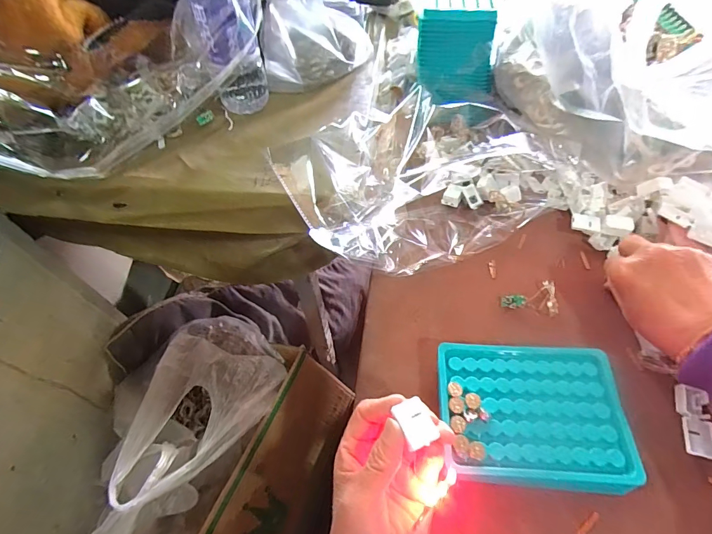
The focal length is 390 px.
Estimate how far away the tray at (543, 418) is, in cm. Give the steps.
Endpoints: (441, 418), (627, 418)
Physical span ~ 14.2 cm
Apparent span = 627 - 441 = 186 px
Depth = focal length * physical span / apparent span = 390 * 14.2 / 186 = 29.8 cm
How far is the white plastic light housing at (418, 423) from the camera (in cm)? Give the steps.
Endpoints: (404, 400), (428, 446)
Physical span ~ 3.1 cm
Apparent span = sqrt((428 - 404)**2 + (446 - 400)**2) = 52 px
Depth = focal length * physical span / apparent span = 390 * 3.1 / 52 = 23.2 cm
